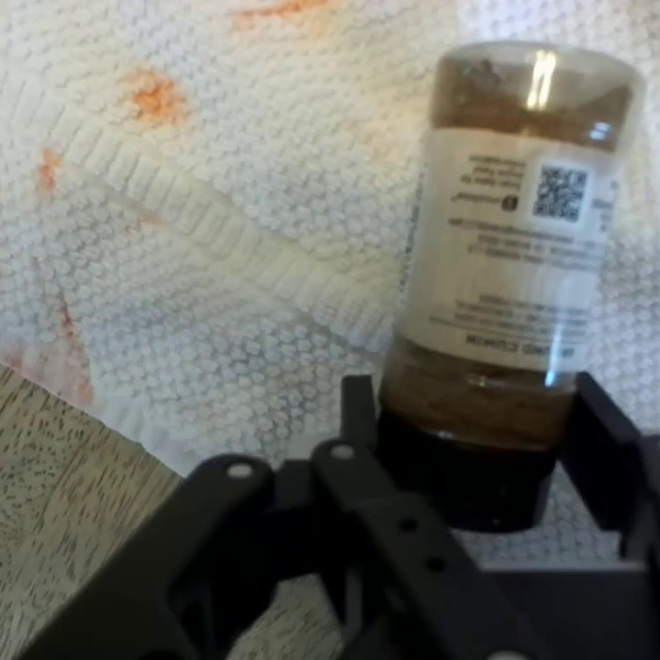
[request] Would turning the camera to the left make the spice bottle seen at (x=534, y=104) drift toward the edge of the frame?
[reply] yes
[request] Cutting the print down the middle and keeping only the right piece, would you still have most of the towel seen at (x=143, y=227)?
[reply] no
